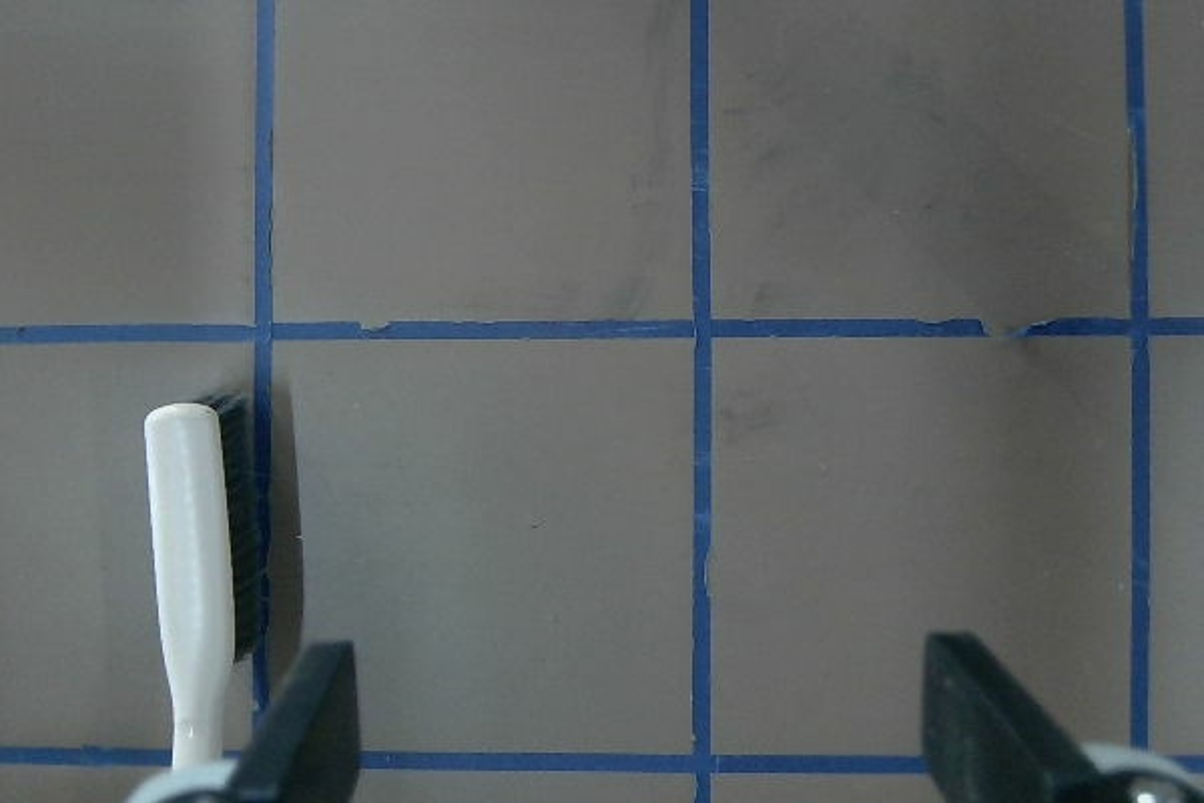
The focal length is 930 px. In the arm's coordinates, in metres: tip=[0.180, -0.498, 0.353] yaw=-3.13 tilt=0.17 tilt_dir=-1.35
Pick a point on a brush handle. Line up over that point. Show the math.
Brush handle: pixel (185, 450)
Where the gripper would land: (614, 471)
Error right in the image ≈ -0.214 m
Error up in the image ≈ 0.018 m
Image right, in the arm's axes = (cos(yaw), sin(yaw)) = (cos(-3.13), sin(-3.13)) = (-1.000, -0.012)
Image up, in the arm's axes = (-sin(yaw), cos(yaw)) = (0.012, -1.000)
Move = error right × image right + error up × image up = -0.214 × (-1.000, -0.012) + 0.018 × (0.012, -1.000) = (0.214, -0.015) m
Goal = tip + move = (0.180, -0.498) + (0.214, -0.015) = (0.394, -0.513) m
Distance to move = √(0.214² + (-0.015)²) = 0.215 m
Lined up to begin with (within 0.02 m)? 0.215 ≥ 0.02, so no
